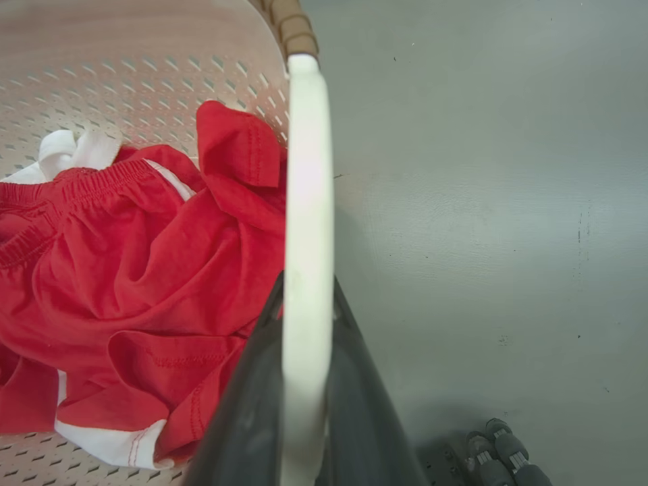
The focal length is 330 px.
What's the camera depth reading for point (196, 200)?
a. 11.3 centimetres b. 17.5 centimetres c. 7.3 centimetres d. 4.7 centimetres
b. 17.5 centimetres
what is distance of point (89, 268) to the camera
a. 9.5 centimetres b. 5.2 centimetres c. 2.9 centimetres d. 17.2 centimetres
d. 17.2 centimetres
Is it more than 20 centimetres from the camera to point (378, 53)?
a. Yes b. No
a. Yes
the depth at point (204, 314)?
a. 9.2 centimetres b. 16.9 centimetres
b. 16.9 centimetres
I'd like to know the distance between point (65, 225) and point (511, 206).
a. 34.0 centimetres b. 61.6 centimetres c. 18.8 centimetres d. 10.4 centimetres
a. 34.0 centimetres
